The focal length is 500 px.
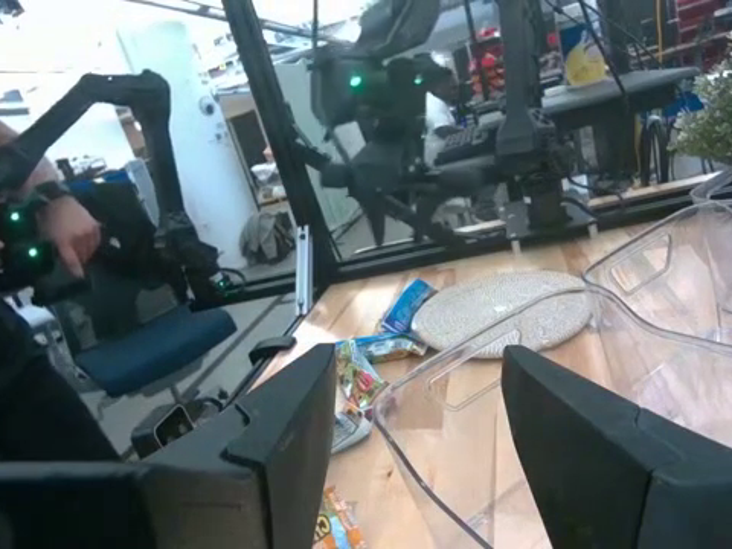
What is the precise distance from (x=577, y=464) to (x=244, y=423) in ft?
0.164

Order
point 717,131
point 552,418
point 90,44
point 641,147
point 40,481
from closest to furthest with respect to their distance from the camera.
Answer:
point 40,481 < point 552,418 < point 717,131 < point 641,147 < point 90,44

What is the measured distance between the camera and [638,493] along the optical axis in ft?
0.198

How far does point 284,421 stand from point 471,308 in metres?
0.514

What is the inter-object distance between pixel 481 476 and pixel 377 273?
50.3 centimetres

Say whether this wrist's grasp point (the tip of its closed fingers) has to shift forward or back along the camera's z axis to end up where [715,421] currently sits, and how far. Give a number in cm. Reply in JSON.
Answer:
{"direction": "forward", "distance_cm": 19.7}

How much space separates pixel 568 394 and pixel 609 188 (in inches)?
31.86

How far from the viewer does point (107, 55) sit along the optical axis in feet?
12.441

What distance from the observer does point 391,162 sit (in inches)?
21.62

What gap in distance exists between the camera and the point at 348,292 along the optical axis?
0.776m

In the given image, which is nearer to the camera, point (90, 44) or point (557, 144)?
point (557, 144)

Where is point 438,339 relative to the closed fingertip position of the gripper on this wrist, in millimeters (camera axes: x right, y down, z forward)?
(64, 49, 413)

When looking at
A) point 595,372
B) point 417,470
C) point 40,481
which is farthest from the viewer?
point 595,372

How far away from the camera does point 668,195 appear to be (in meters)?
0.701

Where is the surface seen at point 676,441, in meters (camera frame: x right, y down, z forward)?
(0.041, 0.022, 0.064)

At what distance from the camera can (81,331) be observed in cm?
186.9

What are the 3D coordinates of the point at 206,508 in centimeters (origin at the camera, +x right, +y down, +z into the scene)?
(-1.4, 2.1, 4.4)

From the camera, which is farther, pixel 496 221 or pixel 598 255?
pixel 496 221

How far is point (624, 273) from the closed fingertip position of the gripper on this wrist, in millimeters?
323

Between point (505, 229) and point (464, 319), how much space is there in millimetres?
263

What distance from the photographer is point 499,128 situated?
0.649 meters

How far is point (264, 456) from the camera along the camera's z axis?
6.1 cm

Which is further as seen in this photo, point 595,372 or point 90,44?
point 90,44

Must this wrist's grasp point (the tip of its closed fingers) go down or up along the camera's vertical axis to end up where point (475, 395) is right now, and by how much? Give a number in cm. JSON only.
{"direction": "down", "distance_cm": 8.6}

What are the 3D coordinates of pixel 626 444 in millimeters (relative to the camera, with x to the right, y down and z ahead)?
(34, 22, 63)

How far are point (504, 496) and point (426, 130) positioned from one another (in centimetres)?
38.7

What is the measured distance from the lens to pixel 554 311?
0.504m
